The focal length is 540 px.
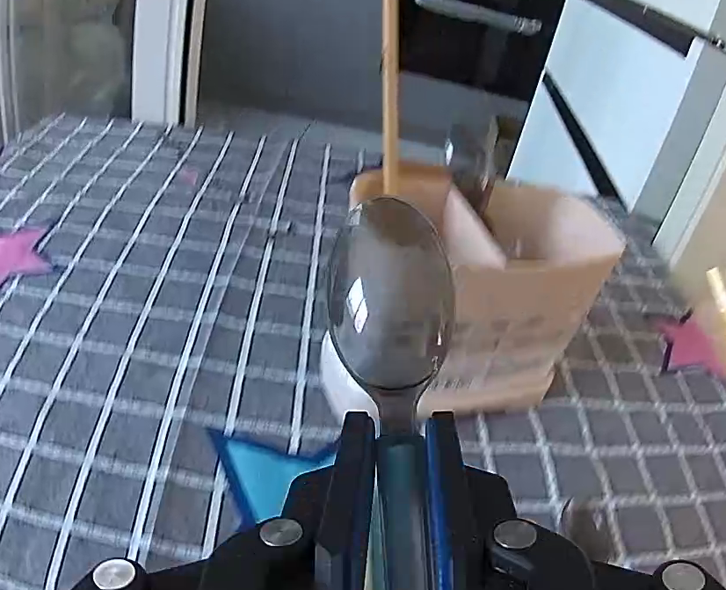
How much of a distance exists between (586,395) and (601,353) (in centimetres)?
5.9

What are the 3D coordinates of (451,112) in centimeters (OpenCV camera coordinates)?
(33.5, -70.6, 199.5)

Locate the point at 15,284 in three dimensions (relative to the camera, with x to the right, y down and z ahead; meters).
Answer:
(-0.271, -0.007, 0.360)

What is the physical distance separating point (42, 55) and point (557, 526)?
854mm

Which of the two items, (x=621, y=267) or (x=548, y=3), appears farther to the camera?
(x=548, y=3)

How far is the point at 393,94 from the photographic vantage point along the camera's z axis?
0.932ft

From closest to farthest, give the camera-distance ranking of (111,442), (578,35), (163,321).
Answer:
(111,442)
(163,321)
(578,35)

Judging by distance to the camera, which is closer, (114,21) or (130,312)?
(130,312)

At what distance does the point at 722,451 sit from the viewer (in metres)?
0.343

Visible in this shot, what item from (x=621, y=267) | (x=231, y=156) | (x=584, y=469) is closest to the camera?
(x=584, y=469)

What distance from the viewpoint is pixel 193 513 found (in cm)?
26.0

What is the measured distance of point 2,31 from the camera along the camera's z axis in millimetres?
587

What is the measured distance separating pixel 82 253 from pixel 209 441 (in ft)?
0.695

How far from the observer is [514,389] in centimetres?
34.2

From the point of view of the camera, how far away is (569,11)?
122.8 centimetres

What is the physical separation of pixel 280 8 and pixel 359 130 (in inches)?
22.66

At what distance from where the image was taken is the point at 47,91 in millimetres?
687

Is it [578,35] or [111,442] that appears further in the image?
[578,35]

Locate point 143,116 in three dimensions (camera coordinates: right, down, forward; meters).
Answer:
(-0.283, -0.225, 0.628)

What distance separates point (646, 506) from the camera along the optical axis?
301 millimetres

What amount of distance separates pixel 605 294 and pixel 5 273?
1.744 ft

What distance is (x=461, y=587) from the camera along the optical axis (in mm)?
72

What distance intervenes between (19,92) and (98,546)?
28.58 inches
